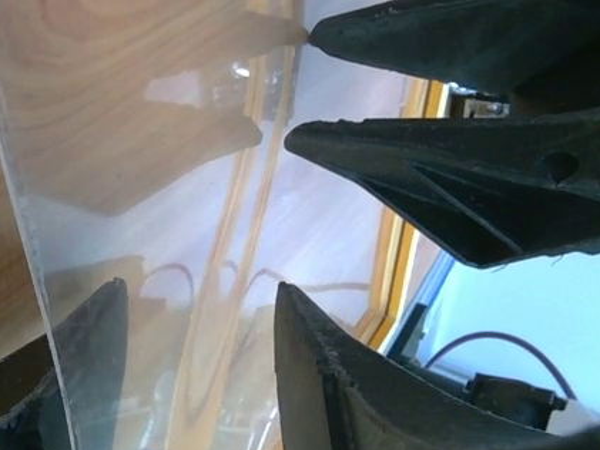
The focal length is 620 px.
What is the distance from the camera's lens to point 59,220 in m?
0.128

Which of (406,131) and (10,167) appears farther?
(406,131)

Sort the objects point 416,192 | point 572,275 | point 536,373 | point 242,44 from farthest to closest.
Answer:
point 536,373, point 572,275, point 416,192, point 242,44

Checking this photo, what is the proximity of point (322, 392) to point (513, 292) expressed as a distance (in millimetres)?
810

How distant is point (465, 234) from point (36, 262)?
143 millimetres

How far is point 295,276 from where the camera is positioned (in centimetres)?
28.4

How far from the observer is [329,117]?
26.0 cm

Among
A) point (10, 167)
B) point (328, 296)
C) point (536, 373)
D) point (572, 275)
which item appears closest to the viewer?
point (10, 167)

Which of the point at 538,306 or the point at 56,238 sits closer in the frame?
the point at 56,238

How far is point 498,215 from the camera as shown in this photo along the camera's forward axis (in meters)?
0.199

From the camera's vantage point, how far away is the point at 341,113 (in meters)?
0.271

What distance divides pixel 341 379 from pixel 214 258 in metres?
0.117

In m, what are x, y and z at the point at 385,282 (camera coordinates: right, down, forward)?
(0.055, 0.039, 0.427)

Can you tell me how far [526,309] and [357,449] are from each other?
835 mm

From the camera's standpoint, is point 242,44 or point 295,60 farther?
point 295,60

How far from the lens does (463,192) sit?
19.7cm

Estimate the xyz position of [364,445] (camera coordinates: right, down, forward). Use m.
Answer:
(0.007, 0.026, 0.075)

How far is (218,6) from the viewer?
16.1 centimetres

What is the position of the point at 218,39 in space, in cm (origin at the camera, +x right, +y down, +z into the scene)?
(-2.2, -5.1, 16.6)

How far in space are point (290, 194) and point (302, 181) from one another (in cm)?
1.1

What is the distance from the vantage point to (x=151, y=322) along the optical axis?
17.8cm

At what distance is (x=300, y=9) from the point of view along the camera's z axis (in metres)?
0.206

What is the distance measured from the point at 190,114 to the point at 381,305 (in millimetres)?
299
